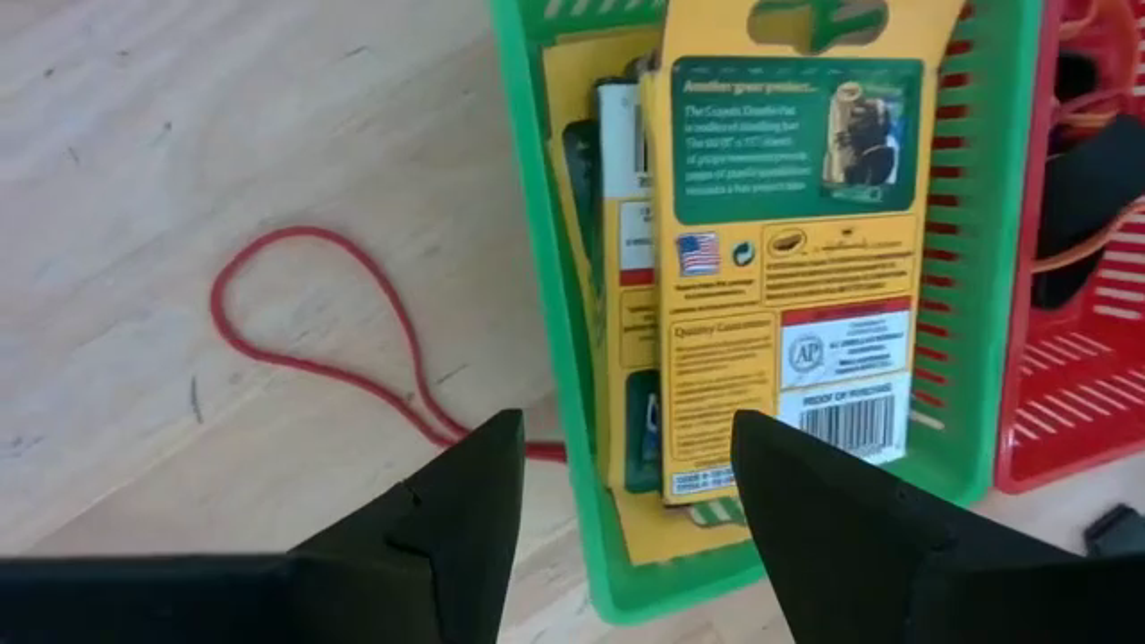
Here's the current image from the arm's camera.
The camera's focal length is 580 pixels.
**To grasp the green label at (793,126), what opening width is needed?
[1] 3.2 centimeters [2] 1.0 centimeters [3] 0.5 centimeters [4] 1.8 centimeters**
[1] 3.2 centimeters

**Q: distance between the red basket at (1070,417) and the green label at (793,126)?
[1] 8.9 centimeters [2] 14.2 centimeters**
[2] 14.2 centimeters

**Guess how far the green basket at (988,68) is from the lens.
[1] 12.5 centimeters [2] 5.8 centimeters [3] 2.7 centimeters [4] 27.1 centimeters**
[1] 12.5 centimeters

